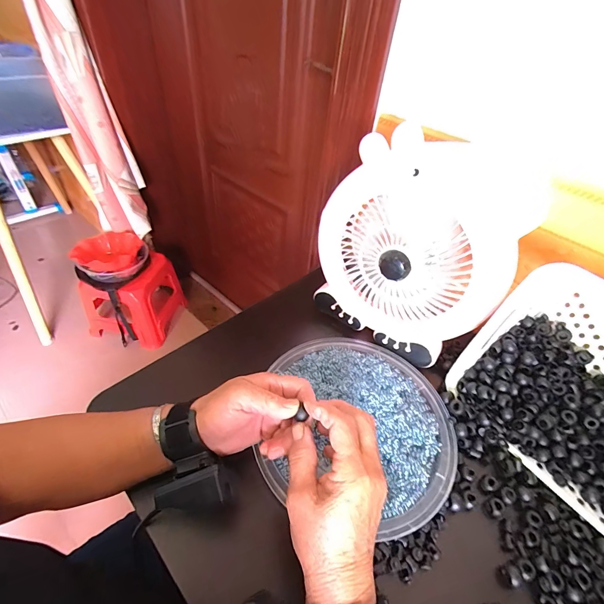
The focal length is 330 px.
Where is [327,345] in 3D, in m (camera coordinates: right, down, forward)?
(0.036, 0.061, 0.473)

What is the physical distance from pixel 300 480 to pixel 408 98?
53.8 cm

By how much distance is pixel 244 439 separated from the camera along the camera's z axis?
330mm

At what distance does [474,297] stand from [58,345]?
61.57 inches

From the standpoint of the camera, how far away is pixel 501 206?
348mm

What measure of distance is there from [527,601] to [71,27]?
155.1cm

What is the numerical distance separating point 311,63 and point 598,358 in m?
0.72

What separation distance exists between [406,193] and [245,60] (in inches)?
28.54

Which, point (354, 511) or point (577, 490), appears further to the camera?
point (577, 490)

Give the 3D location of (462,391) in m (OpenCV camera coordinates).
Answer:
(0.204, 0.114, 0.423)

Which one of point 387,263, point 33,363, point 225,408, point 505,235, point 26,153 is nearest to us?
point 225,408

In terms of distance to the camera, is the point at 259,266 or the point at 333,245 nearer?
the point at 333,245

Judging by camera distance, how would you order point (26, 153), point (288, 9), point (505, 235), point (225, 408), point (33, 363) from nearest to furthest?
point (225, 408), point (505, 235), point (288, 9), point (33, 363), point (26, 153)

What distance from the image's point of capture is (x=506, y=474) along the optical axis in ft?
1.24

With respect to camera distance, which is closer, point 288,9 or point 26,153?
point 288,9

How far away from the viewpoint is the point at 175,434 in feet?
1.00

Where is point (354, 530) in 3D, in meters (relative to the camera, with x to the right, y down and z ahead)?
(0.037, 0.161, 0.235)

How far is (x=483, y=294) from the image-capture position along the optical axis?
393 mm

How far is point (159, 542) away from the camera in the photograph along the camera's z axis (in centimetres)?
32.3

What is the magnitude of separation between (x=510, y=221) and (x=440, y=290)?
104mm

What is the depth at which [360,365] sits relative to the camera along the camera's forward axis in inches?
17.45

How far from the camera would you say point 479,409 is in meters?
0.41

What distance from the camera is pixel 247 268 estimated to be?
1.42 meters
